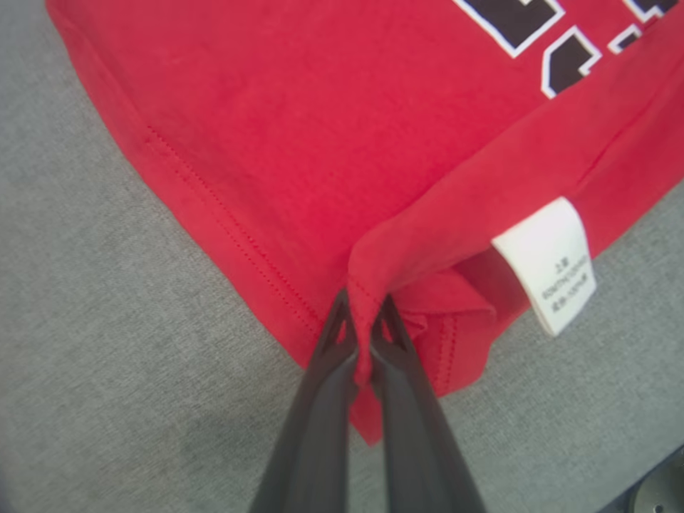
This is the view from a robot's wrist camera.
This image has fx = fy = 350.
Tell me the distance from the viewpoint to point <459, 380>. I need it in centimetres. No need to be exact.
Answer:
~12 centimetres
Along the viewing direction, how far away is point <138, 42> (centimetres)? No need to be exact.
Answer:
~14 centimetres
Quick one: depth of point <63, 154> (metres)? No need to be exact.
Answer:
~0.15 metres
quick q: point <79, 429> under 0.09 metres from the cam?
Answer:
nope
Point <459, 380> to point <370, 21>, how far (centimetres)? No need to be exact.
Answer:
~14 centimetres
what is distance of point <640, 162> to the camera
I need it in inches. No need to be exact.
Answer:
~5 inches
